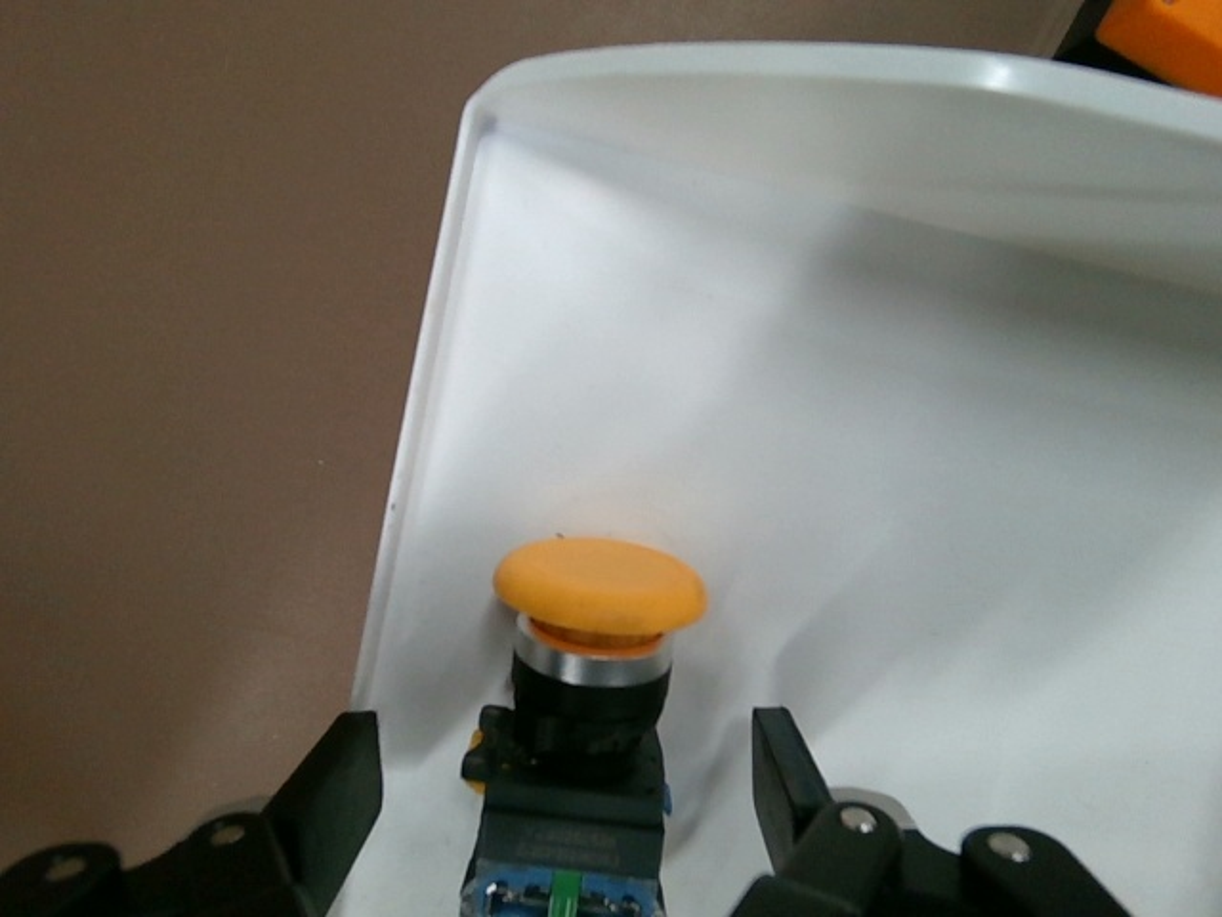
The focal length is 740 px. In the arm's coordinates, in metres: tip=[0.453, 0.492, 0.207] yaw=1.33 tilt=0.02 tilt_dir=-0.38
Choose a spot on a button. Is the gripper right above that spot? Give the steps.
Button: pixel (594, 673)
Going straight down, the gripper lands at: (566, 730)
Gap right in the picture ≈ 0.007 m
Gap up in the picture ≈ 0.024 m
Picture right, in the arm's axes = (cos(yaw), sin(yaw)) = (cos(1.33), sin(1.33)) = (0.238, 0.971)
Picture up, in the arm's axes = (-sin(yaw), cos(yaw)) = (-0.971, 0.238)
Move = gap right × picture right + gap up × picture up = 0.007 × (0.238, 0.971) + 0.024 × (-0.971, 0.238) = (-0.022, 0.013) m
Target = tip + move = (0.453, 0.492) + (-0.022, 0.013) = (0.431, 0.505) m
Distance to move = √((-0.022)² + 0.013²) = 0.026 m
Lined up (within 0.02 m)? 0.026 ≥ 0.02, so no
